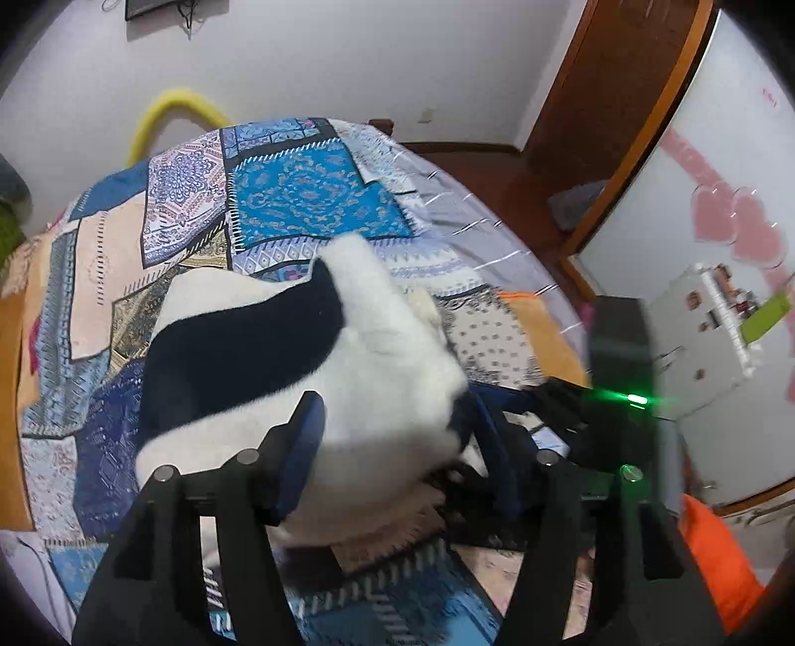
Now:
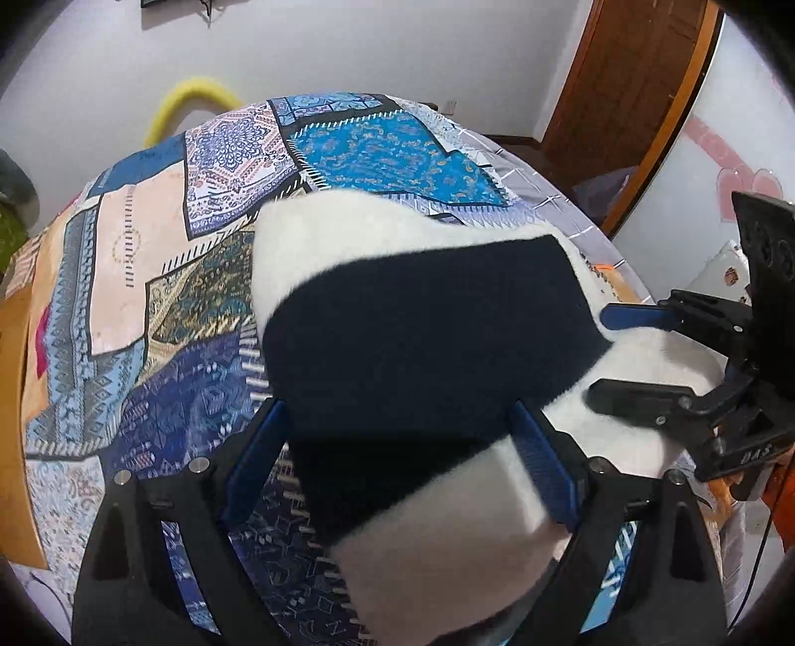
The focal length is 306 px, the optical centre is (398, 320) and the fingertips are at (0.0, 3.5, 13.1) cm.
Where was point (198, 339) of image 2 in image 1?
[135, 357]
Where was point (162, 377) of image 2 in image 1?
[112, 383]
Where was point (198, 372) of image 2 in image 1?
[130, 383]
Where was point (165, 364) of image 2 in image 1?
[116, 374]
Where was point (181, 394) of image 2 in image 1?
[121, 397]
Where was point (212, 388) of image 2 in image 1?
[137, 395]
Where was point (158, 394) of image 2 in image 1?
[109, 395]
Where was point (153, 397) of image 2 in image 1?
[106, 397]
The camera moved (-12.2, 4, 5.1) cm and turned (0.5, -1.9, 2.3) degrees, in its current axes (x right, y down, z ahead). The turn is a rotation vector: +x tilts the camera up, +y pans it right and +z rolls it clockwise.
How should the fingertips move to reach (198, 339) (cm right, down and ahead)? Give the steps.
In image 1: (135, 357)
Lens distortion: too large to triangulate
Depth ≈ 19.3 cm
Right of the camera ≈ -15.0 cm
Down from the camera ≈ 1.4 cm
From the fingertips = (right, down, depth) - fingertips = (-15.0, 1.4, 19.3) - (0.0, 3.5, 13.1) = (-15.0, -2.1, 6.2) cm
If I closed now, would that point be between the fingertips? no
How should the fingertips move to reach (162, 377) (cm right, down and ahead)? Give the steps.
In image 1: (112, 383)
Lens distortion: too large to triangulate
Depth ≈ 16.7 cm
Right of the camera ≈ -16.8 cm
Down from the camera ≈ 4.0 cm
From the fingertips = (right, down, depth) - fingertips = (-16.8, 4.0, 16.7) - (0.0, 3.5, 13.1) = (-16.8, 0.5, 3.6) cm
If I closed now, would that point be between the fingertips? no
